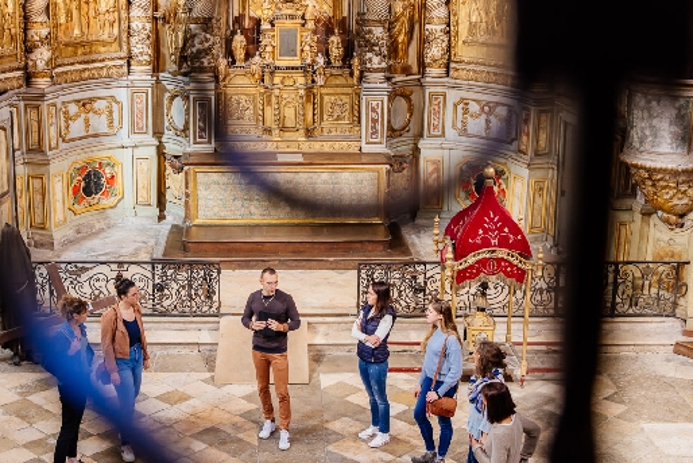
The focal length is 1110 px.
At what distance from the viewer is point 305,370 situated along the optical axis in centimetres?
1128

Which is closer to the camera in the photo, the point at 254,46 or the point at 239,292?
the point at 239,292

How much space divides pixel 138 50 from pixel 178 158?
181cm

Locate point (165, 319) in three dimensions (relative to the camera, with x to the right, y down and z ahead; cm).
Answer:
(-206, 99, 1246)

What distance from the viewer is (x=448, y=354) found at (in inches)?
328

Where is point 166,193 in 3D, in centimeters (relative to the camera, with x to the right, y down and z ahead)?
(-293, -62, 1789)

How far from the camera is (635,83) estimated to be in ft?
3.09

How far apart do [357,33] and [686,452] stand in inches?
370

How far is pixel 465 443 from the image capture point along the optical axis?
980 centimetres

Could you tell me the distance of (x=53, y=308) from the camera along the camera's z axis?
11.3 m

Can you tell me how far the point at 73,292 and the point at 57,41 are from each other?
191 inches

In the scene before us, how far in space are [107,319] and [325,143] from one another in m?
9.04

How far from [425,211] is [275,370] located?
9208mm

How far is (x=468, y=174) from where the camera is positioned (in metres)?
2.22

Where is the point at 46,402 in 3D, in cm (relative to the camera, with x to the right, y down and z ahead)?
(-286, 163, 1042)

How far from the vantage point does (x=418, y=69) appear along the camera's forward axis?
1778cm

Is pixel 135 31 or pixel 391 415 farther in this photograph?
pixel 135 31

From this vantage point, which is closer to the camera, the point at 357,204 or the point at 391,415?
the point at 357,204

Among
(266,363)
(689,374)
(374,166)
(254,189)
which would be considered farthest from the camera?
(374,166)

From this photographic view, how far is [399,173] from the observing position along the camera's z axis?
1774 cm

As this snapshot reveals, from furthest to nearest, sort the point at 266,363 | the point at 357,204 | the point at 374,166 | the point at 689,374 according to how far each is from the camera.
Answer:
the point at 374,166
the point at 689,374
the point at 266,363
the point at 357,204

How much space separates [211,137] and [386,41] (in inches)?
122

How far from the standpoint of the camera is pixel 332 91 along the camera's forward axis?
1734cm
